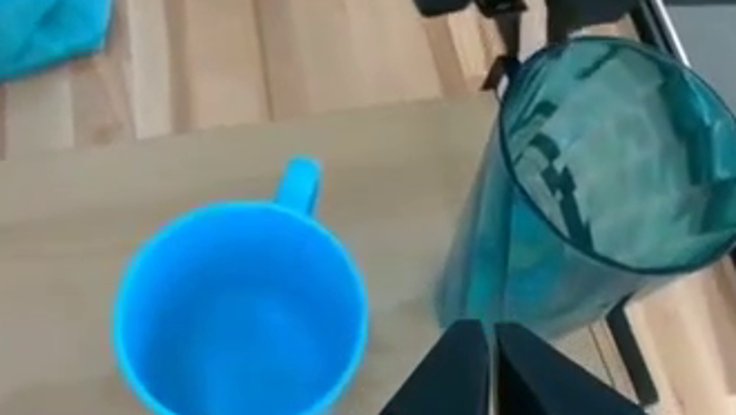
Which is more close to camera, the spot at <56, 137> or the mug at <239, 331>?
mug at <239, 331>
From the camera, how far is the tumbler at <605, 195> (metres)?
0.281
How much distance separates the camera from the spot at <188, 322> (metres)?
0.315
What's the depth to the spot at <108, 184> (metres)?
0.367
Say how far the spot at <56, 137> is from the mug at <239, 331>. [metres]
0.279
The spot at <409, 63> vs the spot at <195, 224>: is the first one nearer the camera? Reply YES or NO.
NO
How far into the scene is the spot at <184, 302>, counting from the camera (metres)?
0.304
